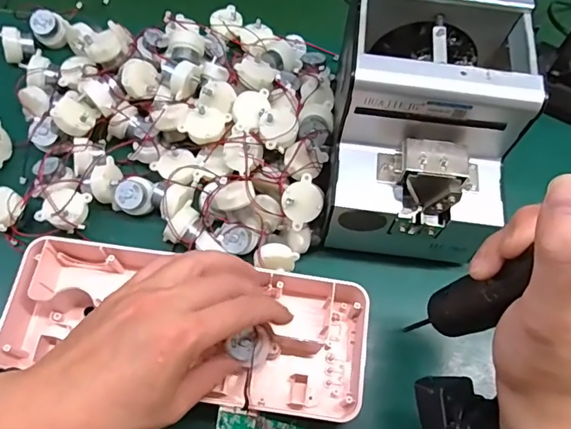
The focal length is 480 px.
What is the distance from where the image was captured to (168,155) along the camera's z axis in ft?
1.384

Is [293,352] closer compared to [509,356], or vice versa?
[509,356]

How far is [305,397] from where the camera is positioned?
0.353 m

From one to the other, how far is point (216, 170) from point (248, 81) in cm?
8.6

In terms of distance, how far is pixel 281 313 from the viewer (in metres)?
0.309

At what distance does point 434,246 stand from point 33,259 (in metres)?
0.305

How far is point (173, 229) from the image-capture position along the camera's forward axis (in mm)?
386

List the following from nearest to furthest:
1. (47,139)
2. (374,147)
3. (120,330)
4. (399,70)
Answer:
1. (120,330)
2. (399,70)
3. (374,147)
4. (47,139)

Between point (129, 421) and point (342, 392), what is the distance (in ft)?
0.548

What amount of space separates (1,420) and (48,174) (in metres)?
0.219

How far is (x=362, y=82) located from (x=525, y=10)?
0.137m

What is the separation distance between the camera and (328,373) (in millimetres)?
365

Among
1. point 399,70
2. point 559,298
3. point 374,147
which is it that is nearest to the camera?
point 559,298

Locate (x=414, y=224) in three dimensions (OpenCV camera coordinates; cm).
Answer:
(9.6, 0.8, 35.8)

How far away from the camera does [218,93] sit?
1.363ft

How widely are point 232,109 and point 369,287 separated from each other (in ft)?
0.628

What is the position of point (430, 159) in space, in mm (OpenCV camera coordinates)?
(100, -38, 335)

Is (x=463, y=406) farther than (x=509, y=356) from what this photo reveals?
Yes

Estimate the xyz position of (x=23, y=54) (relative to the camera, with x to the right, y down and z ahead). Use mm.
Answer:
(-248, -151, 468)

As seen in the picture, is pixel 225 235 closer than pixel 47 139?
Yes

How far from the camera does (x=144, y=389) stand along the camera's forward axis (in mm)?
248

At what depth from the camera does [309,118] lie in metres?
0.406

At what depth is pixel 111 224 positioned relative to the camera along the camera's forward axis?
410mm
